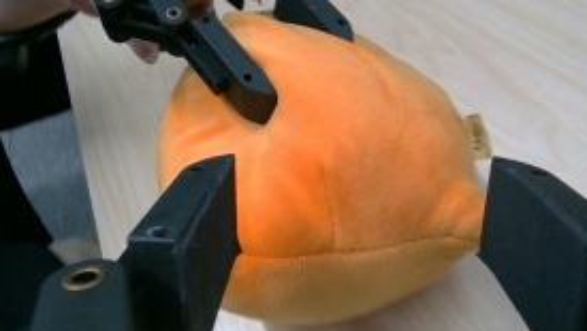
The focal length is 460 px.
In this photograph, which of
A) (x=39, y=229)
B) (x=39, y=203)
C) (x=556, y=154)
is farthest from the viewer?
(x=39, y=203)

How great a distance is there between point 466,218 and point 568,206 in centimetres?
6.8

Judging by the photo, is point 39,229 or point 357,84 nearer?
point 357,84

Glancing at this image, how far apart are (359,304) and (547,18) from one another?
26.4 cm

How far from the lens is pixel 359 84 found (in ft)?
0.488

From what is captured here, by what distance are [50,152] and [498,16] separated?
5.223ft

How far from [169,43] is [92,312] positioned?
128 mm

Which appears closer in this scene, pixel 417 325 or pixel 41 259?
pixel 417 325

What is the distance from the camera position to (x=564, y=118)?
0.247 m

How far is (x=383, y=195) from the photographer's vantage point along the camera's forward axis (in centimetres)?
14.1

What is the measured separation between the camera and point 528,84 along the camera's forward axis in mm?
272

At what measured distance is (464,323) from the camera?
191 millimetres

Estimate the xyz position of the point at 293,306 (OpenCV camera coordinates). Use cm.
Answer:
(0.0, 4.5, 14.9)

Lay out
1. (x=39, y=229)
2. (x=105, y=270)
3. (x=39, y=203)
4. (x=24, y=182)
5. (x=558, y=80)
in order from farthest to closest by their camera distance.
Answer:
1. (x=24, y=182)
2. (x=39, y=203)
3. (x=39, y=229)
4. (x=558, y=80)
5. (x=105, y=270)

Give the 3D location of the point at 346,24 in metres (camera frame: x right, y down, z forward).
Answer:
(0.020, -0.053, 0.174)

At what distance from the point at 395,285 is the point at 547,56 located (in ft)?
0.701

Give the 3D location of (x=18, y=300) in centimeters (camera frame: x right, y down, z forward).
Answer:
(-20.1, 9.8, 34.8)

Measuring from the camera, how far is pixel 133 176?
31.3 cm

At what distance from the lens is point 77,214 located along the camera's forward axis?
4.411 ft

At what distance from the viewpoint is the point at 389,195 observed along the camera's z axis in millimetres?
141

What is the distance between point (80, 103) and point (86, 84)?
28 mm

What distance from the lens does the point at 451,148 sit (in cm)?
14.8

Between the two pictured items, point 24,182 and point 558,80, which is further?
point 24,182
